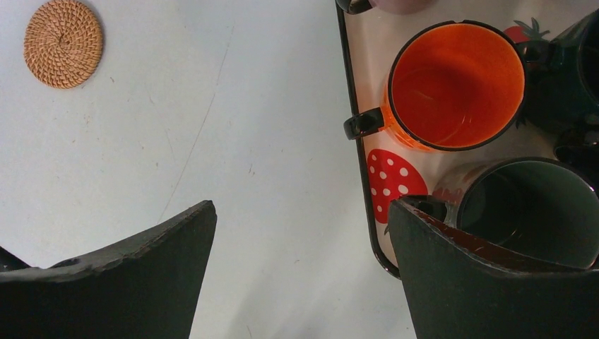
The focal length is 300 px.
Q1. my fingertips and the dark green cup at (537, 212), less than 12 inches apart? Answer in JSON.
A1. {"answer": true}

Q2. The orange cup at (455, 85): still ahead of the fingertips after they advance 3 inches in the direction they face? Answer in JSON.
A2. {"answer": true}

Q3. How far do the fingertips need to slide left or right to match up with the orange cup at (455, 85) in inches? Answer in JSON. Positive means left.
A3. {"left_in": -5.5}

